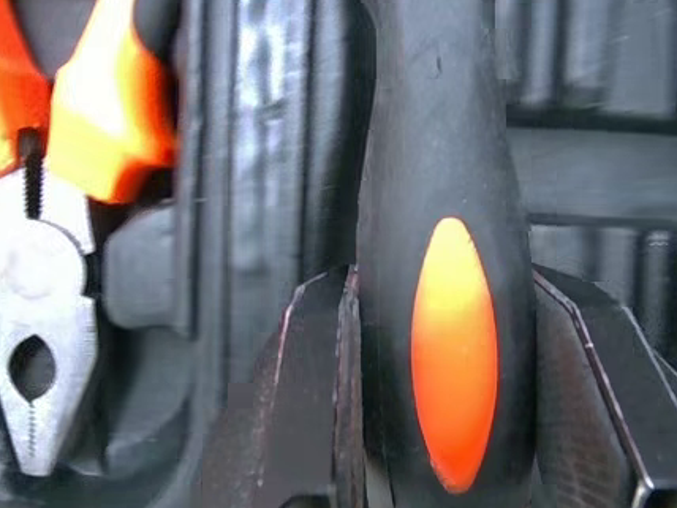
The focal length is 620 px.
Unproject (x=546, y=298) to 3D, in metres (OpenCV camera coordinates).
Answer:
(0.026, 0.006, 0.076)

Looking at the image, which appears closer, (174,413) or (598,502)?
(598,502)

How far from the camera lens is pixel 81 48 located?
0.369 ft

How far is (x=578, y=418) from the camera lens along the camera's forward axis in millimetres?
63

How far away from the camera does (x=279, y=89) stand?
0.336 ft

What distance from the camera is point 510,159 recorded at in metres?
0.082

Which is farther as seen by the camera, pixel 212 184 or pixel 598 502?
pixel 212 184

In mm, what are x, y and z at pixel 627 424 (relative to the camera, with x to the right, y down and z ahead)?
(27, 16, 56)

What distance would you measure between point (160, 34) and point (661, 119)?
0.301 feet

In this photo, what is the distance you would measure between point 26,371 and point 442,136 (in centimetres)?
9.0

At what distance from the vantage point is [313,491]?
0.054m

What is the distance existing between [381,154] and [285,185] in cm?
2.5

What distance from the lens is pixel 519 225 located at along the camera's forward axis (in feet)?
0.262

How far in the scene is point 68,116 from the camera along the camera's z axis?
0.112 meters

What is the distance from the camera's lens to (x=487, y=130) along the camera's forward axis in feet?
0.263

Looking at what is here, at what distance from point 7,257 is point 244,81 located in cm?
5.5

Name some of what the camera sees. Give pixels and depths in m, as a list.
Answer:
- black-and-orange screwdriver (437,193): 0.078 m
